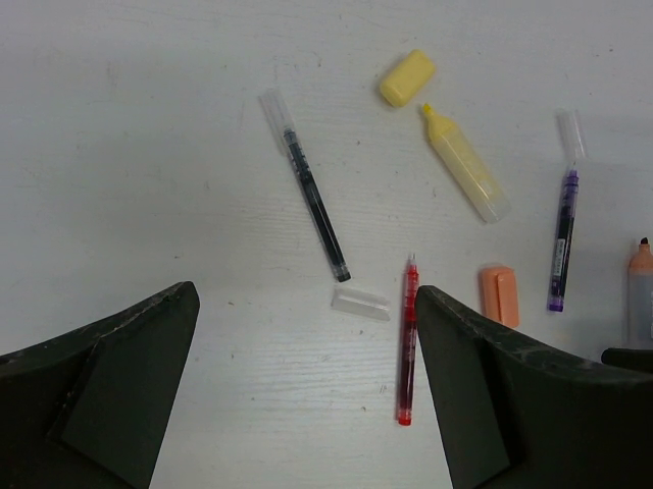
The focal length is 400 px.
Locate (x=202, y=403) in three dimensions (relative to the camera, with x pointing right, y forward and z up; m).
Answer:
(-0.078, 0.267, -0.105)

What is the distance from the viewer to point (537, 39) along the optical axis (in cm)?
32.5

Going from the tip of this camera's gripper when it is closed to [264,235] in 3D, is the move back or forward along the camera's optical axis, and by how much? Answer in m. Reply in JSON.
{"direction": "forward", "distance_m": 0.129}

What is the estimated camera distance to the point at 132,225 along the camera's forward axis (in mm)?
261

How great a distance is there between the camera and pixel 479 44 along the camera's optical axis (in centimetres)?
31.5

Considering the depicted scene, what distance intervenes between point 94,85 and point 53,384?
9.81 inches

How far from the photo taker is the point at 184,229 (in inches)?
10.54

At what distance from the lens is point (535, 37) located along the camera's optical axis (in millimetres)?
325

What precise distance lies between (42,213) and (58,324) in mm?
71

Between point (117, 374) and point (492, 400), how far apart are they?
0.09 metres

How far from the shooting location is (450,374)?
4.35 inches

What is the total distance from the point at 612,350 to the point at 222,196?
0.31m

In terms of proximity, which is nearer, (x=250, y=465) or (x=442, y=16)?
(x=250, y=465)

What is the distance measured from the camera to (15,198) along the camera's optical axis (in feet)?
0.82

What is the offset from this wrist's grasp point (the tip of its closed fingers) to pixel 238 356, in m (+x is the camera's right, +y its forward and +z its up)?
(-0.050, 0.123, -0.057)

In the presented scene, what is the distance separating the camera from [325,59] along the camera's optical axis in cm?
29.0

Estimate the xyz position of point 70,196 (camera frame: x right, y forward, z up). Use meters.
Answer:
(-0.159, 0.255, 0.034)

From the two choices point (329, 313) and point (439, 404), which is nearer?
point (439, 404)

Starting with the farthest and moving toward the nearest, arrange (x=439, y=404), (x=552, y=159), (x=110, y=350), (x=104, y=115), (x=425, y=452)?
(x=552, y=159), (x=425, y=452), (x=104, y=115), (x=439, y=404), (x=110, y=350)

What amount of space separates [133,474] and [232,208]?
19.2 cm

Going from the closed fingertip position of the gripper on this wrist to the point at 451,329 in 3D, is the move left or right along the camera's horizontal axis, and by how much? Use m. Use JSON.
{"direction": "right", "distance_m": 0.042}

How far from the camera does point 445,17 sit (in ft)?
1.02

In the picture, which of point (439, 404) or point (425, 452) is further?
point (425, 452)

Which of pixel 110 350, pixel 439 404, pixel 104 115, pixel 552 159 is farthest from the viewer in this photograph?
pixel 552 159

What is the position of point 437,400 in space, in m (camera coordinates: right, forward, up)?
(0.037, 0.124, -0.047)

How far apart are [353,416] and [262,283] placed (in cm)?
11.6

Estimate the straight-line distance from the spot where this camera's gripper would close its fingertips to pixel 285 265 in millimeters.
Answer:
132
